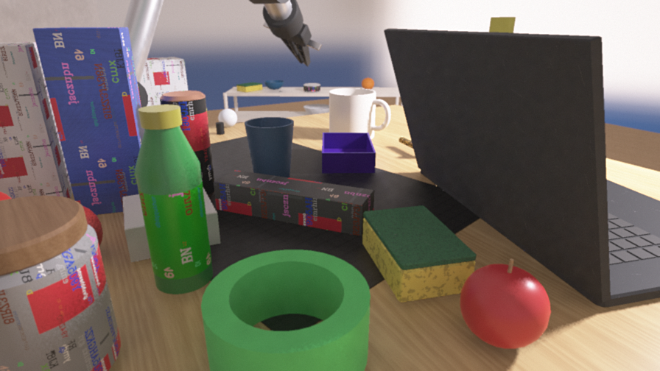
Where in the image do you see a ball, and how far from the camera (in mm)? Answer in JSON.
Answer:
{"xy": [227, 118], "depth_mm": 894}

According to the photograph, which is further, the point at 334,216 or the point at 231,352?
the point at 334,216

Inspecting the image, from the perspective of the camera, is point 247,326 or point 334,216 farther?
point 334,216

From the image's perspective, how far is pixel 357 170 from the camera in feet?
2.079

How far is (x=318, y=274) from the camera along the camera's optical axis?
0.309 metres

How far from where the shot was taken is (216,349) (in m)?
0.243

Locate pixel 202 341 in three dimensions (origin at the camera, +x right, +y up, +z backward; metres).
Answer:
(-0.093, -0.114, -0.302)

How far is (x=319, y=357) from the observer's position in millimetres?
232

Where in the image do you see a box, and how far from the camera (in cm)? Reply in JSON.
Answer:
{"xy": [94, 110], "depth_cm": 45.6}

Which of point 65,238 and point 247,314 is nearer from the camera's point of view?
point 65,238

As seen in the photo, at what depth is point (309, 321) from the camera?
12.62 inches

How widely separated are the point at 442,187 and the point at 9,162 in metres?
0.526

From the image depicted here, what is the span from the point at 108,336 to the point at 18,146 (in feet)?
1.037

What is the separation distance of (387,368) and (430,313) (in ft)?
0.231

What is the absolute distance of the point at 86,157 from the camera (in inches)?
18.54

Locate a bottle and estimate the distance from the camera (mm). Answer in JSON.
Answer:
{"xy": [172, 202], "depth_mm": 323}

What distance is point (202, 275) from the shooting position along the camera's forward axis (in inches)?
14.12

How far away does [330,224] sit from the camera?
45.6 cm

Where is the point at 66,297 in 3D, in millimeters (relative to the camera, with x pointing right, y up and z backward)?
(-148, -63, -233)

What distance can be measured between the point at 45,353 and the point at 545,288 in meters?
0.372
